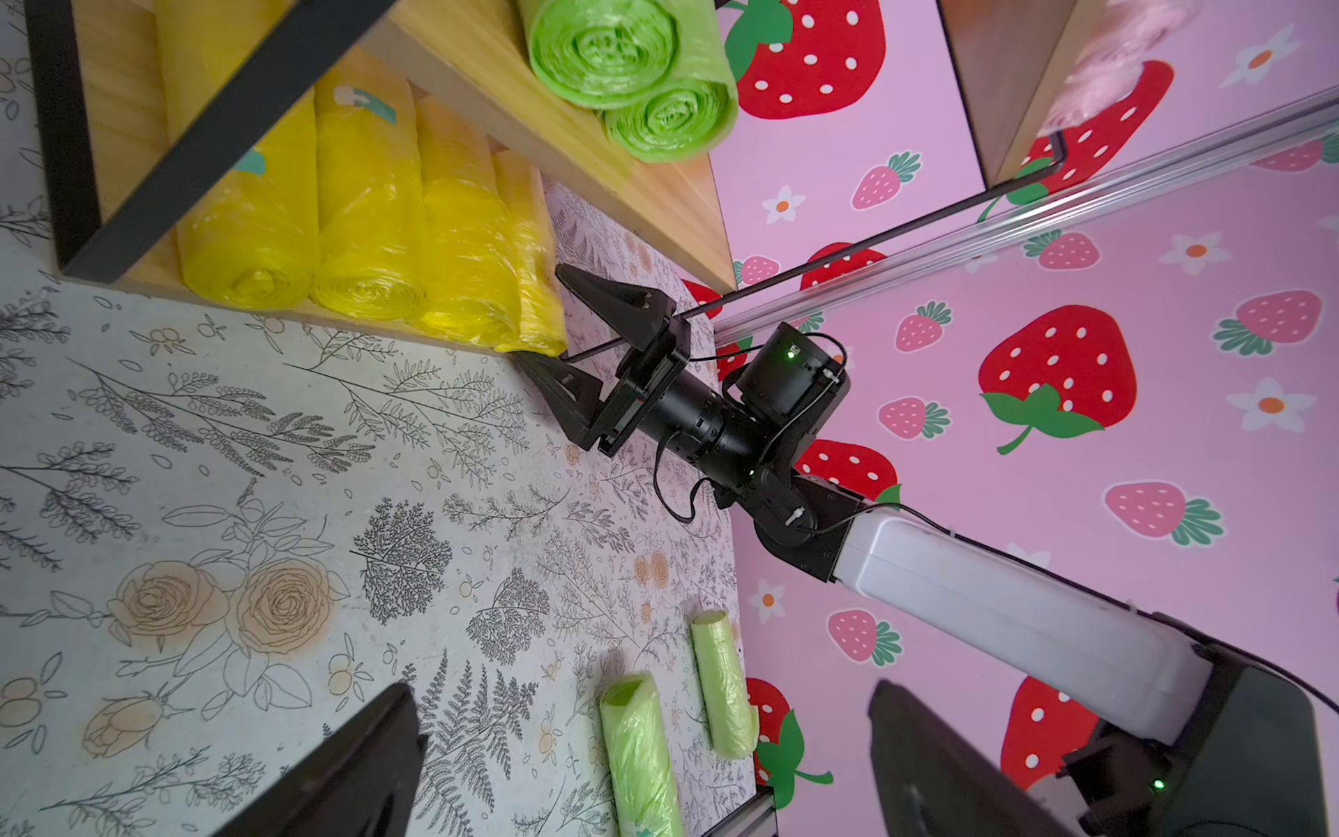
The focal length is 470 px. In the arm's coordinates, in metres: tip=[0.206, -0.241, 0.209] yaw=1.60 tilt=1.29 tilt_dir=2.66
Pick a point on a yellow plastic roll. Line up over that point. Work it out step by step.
Yellow plastic roll: at (248, 245)
Going straight down, the gripper lands at: (212, 711)
Offset right in the picture ≈ -0.066 m (measured in the arm's xy plane; from this camera angle, the point appears right of the landing spot)
Offset up in the picture ≈ 0.146 m
Picture right, in the arm's axes = (cos(yaw), sin(yaw)) = (cos(1.60), sin(1.60)) = (-0.029, 1.000)
Picture up, in the arm's axes = (-sin(yaw), cos(yaw)) = (-1.000, -0.029)
Move = offset right × picture right + offset up × picture up = -0.066 × (-0.029, 1.000) + 0.146 × (-1.000, -0.029) = (-0.144, -0.070) m
Goal = tip + move = (0.206, -0.241) + (-0.144, -0.070) = (0.062, -0.311) m
Length of the move = √((-0.144)² + (-0.070)²) = 0.160 m
Already lined up (within 0.02 m)? 0.160 ≥ 0.02, so no
